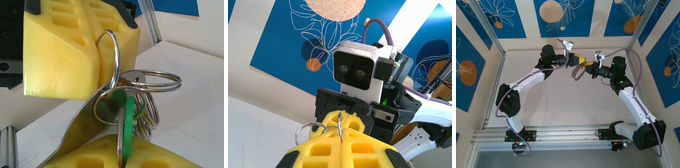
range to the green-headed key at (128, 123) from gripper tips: 0.030m.
